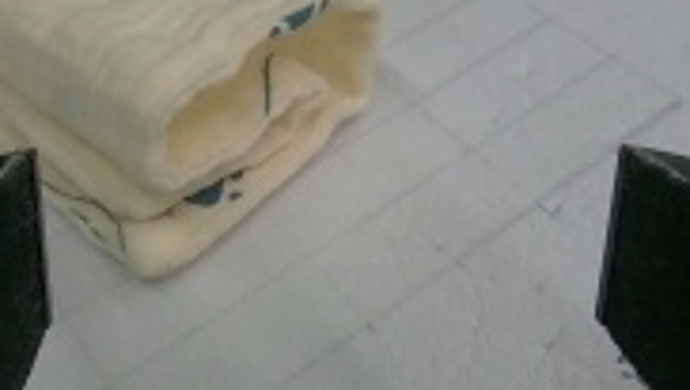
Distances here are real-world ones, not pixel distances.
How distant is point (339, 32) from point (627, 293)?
99mm

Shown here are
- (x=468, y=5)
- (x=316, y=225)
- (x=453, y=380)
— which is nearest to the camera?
(x=453, y=380)

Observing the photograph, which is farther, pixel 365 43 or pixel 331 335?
pixel 365 43

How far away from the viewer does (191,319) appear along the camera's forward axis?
16.4 centimetres

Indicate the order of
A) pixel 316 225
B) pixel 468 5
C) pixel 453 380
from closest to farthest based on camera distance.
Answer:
pixel 453 380
pixel 316 225
pixel 468 5

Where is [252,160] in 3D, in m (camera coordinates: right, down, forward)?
(-0.021, -0.008, 0.180)

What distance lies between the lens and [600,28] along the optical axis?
0.714ft

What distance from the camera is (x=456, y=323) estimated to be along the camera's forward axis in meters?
0.164

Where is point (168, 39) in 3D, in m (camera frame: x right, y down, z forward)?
(-0.036, -0.031, 0.163)

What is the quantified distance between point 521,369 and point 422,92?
0.074 metres

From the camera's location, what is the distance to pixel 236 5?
171 millimetres

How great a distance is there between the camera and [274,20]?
0.550 ft

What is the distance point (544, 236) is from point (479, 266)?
0.016 meters

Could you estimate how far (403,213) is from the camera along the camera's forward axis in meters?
0.180

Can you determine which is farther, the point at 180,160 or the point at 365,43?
the point at 365,43

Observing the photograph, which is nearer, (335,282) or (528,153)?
(335,282)

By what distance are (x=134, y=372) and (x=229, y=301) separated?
0.93 inches

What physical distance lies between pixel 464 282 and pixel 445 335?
0.042 ft

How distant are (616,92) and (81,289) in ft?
0.429

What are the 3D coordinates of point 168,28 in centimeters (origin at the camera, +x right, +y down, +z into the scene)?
(-3.6, -3.4, 16.6)

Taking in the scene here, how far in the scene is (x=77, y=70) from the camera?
0.544 ft

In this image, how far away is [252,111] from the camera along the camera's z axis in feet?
0.566

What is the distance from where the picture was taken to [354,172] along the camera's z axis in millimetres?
188
